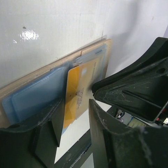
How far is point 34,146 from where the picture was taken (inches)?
It's 2.2 in away.

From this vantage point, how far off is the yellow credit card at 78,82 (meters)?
I'd say 0.158 m.

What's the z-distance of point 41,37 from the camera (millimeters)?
The depth is 104 mm.

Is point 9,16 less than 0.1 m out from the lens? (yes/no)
Yes.

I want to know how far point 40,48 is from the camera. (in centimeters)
Roughly 10.7 cm.

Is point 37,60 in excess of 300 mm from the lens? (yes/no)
No.

